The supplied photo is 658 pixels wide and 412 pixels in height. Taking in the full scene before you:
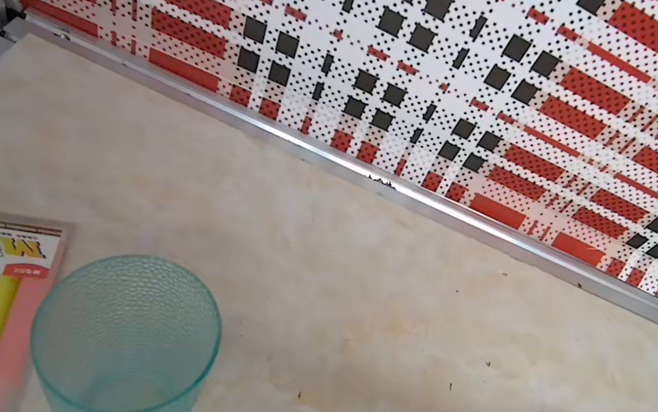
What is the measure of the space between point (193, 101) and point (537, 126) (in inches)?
13.22

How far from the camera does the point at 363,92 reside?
0.538 m

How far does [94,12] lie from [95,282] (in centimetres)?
34.4

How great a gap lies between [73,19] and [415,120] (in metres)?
0.334

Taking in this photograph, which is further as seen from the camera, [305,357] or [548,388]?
[548,388]

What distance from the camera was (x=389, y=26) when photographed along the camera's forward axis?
1.579 feet

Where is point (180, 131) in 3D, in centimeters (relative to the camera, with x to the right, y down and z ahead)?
(-12.5, -6.0, 50.6)

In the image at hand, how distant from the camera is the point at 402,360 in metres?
0.434

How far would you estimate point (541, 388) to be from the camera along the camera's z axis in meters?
0.455

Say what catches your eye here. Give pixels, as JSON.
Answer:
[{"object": "mint-green glass", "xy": [125, 358]}]

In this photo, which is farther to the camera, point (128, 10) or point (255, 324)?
point (128, 10)

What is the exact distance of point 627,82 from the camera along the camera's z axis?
1.469 ft

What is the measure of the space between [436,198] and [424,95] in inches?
4.62

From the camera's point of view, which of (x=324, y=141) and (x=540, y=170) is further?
(x=324, y=141)

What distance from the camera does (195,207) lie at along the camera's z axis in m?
0.466

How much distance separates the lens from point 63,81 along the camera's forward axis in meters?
0.501

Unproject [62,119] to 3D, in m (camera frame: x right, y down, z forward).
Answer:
(-0.207, -0.064, 0.479)

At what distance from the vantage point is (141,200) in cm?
45.5
